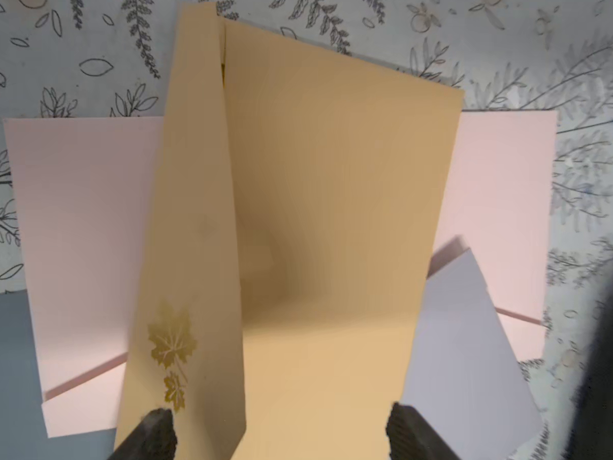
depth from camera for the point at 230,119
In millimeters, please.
Roughly 120 mm.
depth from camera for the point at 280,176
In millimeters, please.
Roughly 128 mm.
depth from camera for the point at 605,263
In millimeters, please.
Roughly 184 mm.
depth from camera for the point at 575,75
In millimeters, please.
Roughly 161 mm.
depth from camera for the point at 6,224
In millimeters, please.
Roughly 110 mm.
